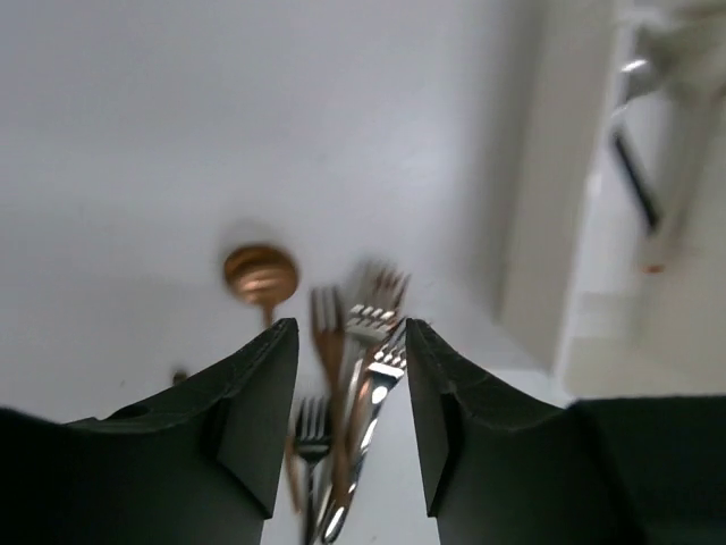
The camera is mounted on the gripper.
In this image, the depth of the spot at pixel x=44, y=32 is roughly 0.26 m.
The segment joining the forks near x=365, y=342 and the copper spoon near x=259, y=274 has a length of 0.09 m.
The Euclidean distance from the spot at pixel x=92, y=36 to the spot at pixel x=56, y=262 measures 0.14 m.
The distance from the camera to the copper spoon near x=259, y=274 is 0.29 m.
